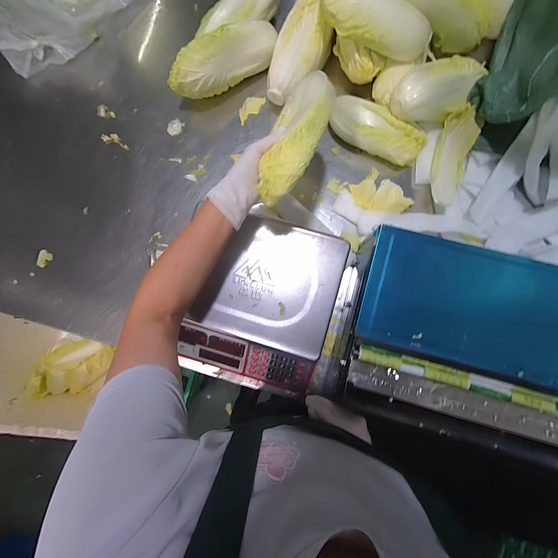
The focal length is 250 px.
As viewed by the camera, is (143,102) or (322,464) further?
(143,102)

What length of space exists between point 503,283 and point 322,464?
354 mm

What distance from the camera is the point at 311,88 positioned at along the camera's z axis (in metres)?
0.377

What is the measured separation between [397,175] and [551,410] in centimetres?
48.6

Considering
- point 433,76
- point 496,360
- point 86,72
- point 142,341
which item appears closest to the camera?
point 142,341

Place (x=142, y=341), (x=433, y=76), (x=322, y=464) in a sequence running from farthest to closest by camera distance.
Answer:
(x=433, y=76) > (x=142, y=341) > (x=322, y=464)

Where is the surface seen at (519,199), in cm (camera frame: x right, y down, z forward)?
(49.9, -16.5, 52.2)

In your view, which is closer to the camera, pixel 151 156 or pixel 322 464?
pixel 322 464

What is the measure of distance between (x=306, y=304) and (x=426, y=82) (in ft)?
1.582

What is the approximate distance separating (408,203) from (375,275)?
260 millimetres

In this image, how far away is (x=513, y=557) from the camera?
0.611m

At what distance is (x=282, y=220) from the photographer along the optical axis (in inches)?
22.07

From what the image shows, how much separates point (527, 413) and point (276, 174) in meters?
0.484

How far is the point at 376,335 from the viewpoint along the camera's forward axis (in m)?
0.382

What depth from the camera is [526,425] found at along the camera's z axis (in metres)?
0.352

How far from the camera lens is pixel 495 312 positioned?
1.211ft

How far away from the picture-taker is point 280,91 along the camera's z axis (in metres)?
0.535

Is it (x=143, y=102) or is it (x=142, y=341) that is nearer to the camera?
(x=142, y=341)

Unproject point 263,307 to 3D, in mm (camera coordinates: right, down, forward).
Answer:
(-28, 51, 447)

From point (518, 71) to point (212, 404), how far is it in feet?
4.998

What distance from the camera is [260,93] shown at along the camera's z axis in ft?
1.932

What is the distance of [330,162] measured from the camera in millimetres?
578

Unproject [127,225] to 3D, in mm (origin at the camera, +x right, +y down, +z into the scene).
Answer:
(-353, -123, 584)
